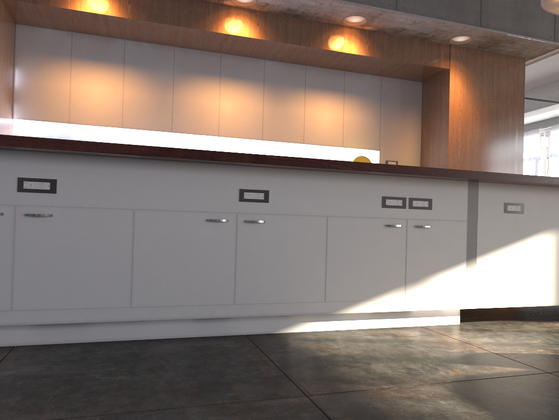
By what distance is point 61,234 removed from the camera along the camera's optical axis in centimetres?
229

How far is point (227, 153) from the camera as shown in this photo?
7.96 feet

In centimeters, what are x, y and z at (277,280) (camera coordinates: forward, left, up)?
(263, 13, -32)

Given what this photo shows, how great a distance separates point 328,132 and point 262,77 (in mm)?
967

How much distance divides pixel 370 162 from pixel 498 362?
357 cm

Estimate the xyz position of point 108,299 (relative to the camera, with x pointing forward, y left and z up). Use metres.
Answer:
(2.35, 0.93, -0.39)

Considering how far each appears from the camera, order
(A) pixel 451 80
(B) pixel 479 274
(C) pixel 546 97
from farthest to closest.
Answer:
(C) pixel 546 97, (A) pixel 451 80, (B) pixel 479 274

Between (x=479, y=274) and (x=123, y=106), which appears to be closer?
(x=479, y=274)

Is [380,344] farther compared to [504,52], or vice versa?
[504,52]

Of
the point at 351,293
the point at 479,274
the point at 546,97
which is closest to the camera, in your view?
the point at 351,293

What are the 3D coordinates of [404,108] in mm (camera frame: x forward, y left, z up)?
(5940, -1279, 1374)

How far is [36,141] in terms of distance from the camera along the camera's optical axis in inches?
84.5

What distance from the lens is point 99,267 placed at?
234 cm

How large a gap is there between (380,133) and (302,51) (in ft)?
4.60

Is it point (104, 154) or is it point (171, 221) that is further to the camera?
point (171, 221)

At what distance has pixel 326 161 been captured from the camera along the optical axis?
2.60 metres

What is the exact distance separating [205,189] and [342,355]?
1.08 m

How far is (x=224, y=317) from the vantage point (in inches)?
99.9

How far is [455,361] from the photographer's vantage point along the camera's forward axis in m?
2.21

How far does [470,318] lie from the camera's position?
331cm

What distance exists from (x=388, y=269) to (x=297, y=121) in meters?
3.04

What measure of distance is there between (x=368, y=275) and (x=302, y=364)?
0.87m

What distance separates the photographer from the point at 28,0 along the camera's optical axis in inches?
162
